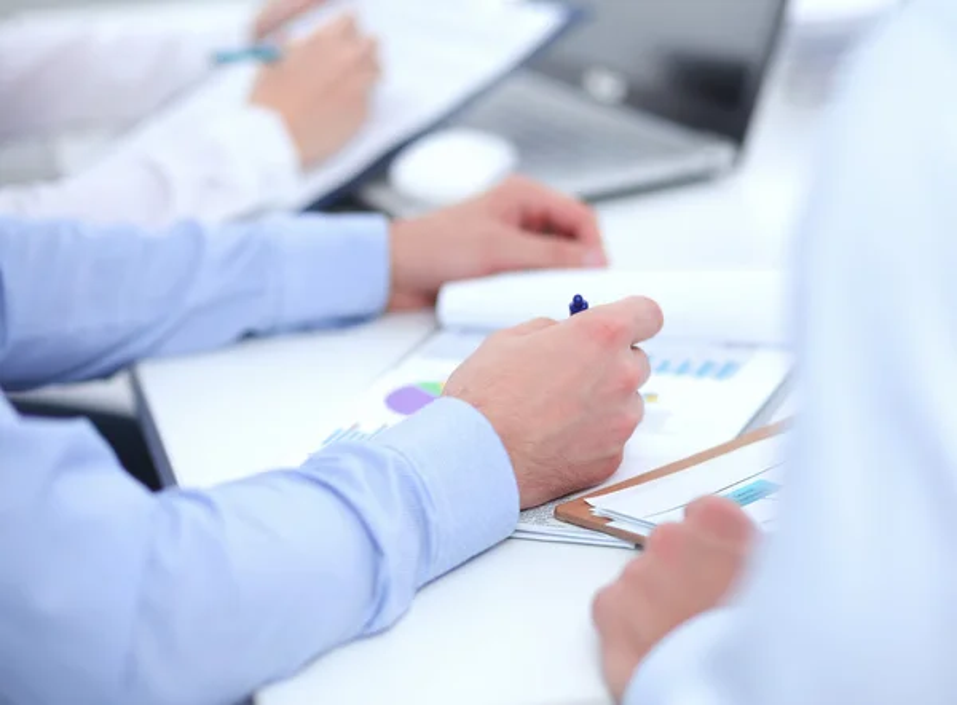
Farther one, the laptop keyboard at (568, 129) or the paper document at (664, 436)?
The laptop keyboard is the farther one.

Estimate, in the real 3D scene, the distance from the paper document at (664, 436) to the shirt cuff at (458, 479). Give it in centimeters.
They're about 14 centimeters apart.

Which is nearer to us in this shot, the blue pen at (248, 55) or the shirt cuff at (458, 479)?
It looks like the shirt cuff is nearer.

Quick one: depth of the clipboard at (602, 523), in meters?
Looks like 0.96 meters.

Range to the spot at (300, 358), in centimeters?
About 118 centimeters from the camera.

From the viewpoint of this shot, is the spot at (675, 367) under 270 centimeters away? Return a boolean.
True

